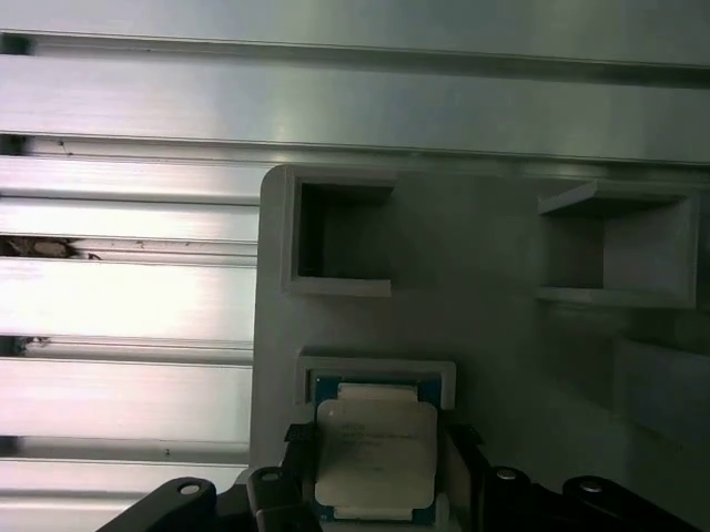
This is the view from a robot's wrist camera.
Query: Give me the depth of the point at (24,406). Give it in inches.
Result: Around 6.8 inches.
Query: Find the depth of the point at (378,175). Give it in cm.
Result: Approximately 13.3 centimetres.
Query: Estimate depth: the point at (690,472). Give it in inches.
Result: Around 6.8 inches.
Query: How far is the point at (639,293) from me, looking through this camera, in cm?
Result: Close to 13.4 centimetres.
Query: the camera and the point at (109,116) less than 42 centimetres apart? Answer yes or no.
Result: yes
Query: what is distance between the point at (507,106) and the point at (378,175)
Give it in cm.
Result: Approximately 7.9 centimetres.
